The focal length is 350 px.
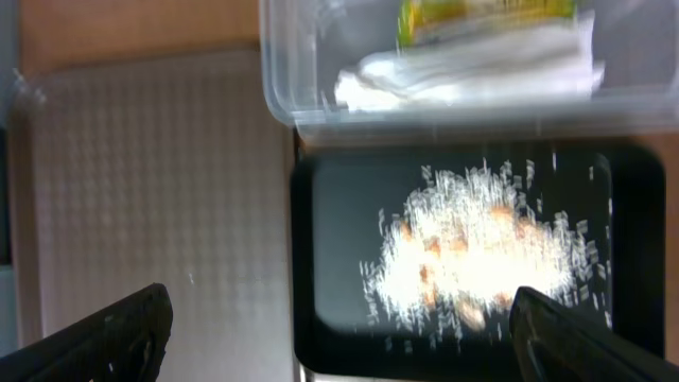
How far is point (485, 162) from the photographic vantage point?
290mm

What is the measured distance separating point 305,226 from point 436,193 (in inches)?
4.68

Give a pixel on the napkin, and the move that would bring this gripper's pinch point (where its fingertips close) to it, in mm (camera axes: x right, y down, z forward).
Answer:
[466, 69], offset (104, -131, 179)

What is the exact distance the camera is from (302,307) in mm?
301

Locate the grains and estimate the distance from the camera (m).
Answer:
(479, 249), 0.290 m

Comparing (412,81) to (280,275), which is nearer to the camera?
(412,81)

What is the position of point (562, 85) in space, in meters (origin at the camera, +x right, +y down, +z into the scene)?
(0.171, -0.078, 0.257)

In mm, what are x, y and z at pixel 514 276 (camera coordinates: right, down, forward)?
(149, 73, 287)

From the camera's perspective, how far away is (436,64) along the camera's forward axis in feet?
0.915

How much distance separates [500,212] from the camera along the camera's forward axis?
0.288 metres

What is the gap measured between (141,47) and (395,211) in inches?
11.70

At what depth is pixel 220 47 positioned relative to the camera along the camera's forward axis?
0.327 meters

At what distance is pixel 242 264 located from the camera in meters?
0.326

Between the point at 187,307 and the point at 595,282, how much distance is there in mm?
365

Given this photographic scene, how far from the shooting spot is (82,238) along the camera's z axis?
351mm

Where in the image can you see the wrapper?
(483,13)

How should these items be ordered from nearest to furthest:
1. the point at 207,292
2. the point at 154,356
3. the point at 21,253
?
the point at 154,356 → the point at 207,292 → the point at 21,253

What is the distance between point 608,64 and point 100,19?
0.467 meters

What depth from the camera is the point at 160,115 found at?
1.101 ft

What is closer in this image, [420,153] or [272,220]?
[420,153]
